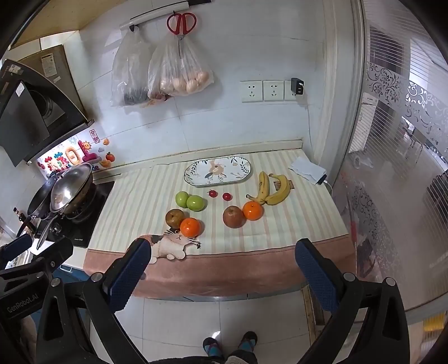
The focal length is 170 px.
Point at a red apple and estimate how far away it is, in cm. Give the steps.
Pixel: (234, 219)
Endpoints: (223, 222), (242, 212)
Size in the image = sqrt((242 - 223)^2 + (222 - 212)^2) = 21 px
Physical size ≈ 6.5 cm
Distance from the camera = focal length * physical size / size in the image = 170 * 6.5 / 21 = 52.6 cm
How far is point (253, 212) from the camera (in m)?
0.535
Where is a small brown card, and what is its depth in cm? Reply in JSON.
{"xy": [276, 182], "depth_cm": 65.6}
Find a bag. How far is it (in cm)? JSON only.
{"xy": [173, 75], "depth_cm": 46.9}
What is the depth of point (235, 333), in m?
0.853
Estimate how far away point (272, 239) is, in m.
0.499
